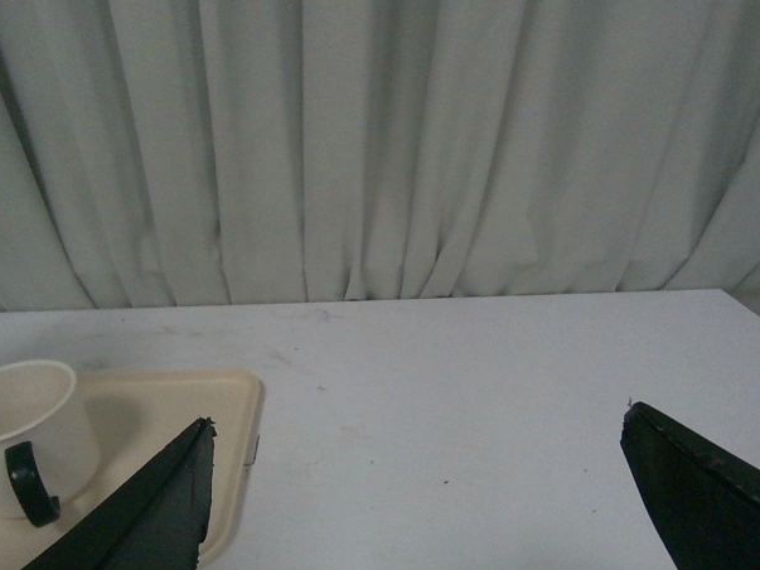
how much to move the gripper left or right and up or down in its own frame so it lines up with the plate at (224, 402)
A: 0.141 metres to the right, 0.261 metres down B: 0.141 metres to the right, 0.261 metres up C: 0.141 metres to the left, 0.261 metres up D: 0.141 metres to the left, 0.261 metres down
D: 0.141 metres to the left, 0.261 metres down
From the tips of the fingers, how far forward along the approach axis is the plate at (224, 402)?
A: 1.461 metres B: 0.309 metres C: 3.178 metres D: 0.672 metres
B: 0.309 metres
